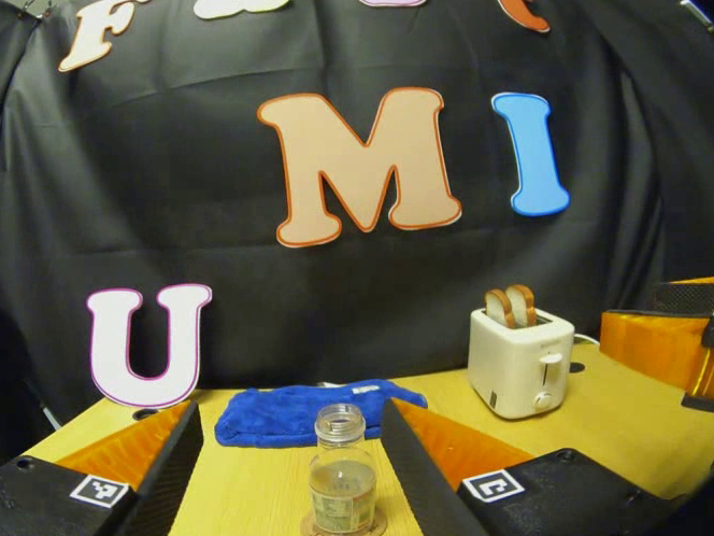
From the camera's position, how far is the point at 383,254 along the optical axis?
2.025ft

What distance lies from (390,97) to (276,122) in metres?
0.218

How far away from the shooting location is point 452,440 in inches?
4.24

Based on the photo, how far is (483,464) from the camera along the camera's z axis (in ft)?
0.292

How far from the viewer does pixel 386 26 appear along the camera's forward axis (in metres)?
0.558

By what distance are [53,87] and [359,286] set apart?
92.3 cm

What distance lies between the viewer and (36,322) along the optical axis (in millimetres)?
534

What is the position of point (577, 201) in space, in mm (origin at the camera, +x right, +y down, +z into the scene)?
(495, -153, 630)

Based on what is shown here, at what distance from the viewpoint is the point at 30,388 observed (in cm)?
52.8

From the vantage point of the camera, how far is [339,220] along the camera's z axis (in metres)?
0.588

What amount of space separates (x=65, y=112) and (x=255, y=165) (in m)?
0.525

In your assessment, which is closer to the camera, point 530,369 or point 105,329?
point 530,369

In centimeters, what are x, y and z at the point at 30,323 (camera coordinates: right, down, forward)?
(-75.2, 16.5, 52.5)

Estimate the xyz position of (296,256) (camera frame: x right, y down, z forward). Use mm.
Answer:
(-108, -23, 604)

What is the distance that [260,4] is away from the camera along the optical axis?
1.743ft

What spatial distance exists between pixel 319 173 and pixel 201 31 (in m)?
0.475

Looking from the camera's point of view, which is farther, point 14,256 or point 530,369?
point 14,256

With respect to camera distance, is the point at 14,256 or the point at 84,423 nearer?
the point at 84,423

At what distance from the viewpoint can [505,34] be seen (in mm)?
572

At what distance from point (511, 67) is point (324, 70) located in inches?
16.61

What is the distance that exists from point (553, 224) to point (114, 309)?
935mm
